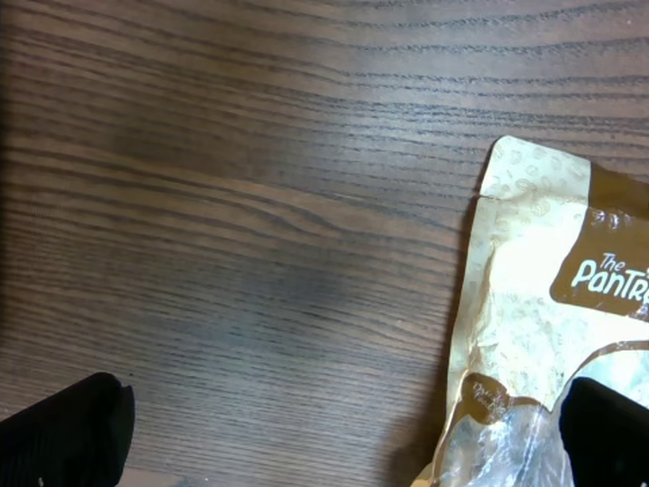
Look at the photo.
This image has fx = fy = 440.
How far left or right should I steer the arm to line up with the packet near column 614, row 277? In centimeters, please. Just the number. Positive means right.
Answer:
12.4
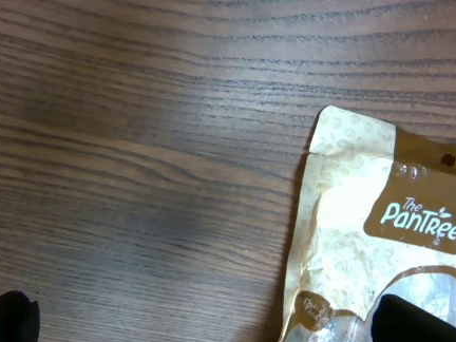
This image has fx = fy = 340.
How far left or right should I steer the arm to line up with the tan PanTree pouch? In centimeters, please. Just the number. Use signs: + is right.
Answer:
12.7
